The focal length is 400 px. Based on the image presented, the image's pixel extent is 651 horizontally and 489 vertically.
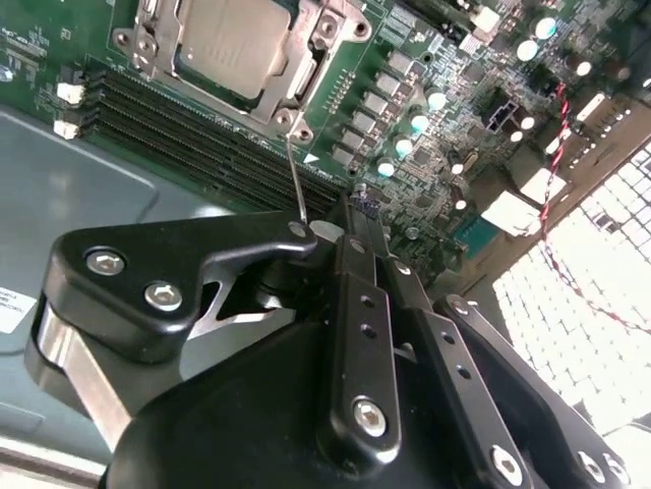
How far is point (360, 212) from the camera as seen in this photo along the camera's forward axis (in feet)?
0.50

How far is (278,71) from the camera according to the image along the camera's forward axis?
0.595 ft

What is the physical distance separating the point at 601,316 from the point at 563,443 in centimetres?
8.4

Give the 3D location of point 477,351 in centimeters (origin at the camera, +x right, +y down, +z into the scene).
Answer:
(4.0, 2.9, 10.5)

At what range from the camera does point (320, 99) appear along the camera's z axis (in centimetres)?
19.4

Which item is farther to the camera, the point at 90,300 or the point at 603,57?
the point at 603,57

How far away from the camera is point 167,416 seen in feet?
0.19

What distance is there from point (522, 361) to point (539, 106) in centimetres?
13.3

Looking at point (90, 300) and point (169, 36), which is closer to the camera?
point (90, 300)

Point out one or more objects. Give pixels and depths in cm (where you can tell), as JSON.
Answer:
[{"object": "thin silver cpu cover", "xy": [296, 87], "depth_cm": 18.5}, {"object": "thin wire locking lever", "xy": [294, 172]}]

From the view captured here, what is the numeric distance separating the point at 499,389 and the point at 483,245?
137 mm

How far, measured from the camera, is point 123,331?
0.07 m

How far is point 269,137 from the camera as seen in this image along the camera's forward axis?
0.21 meters

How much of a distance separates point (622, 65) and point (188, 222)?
18.4cm

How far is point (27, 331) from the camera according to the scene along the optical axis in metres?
0.14

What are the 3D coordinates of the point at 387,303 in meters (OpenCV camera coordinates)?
(0.015, 0.015, 0.097)

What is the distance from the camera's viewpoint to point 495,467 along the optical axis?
0.06 m

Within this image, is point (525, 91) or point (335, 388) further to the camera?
point (525, 91)
